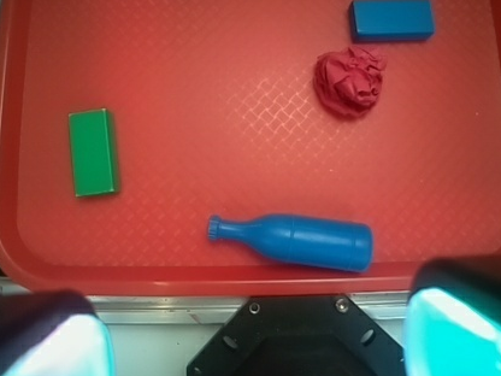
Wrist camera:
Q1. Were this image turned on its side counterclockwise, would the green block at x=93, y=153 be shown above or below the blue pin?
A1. Below

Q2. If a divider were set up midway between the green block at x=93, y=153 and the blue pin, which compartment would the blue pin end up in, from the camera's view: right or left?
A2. Right

